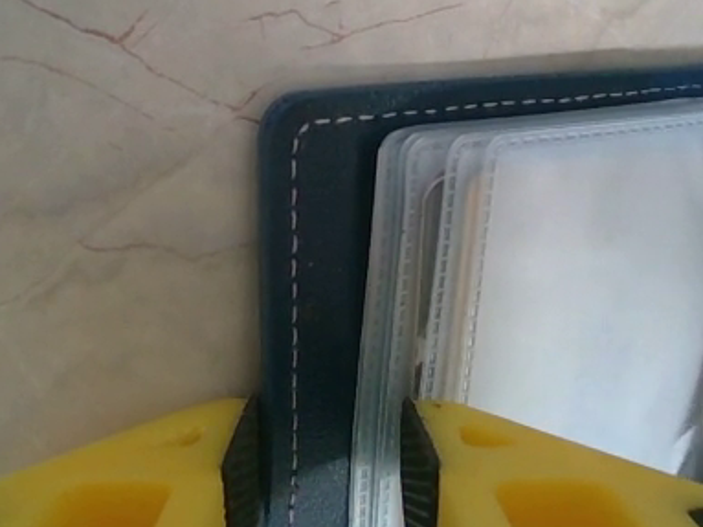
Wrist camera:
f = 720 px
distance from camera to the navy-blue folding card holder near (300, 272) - 8 centimeters.
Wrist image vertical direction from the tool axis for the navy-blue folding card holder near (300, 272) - Up.
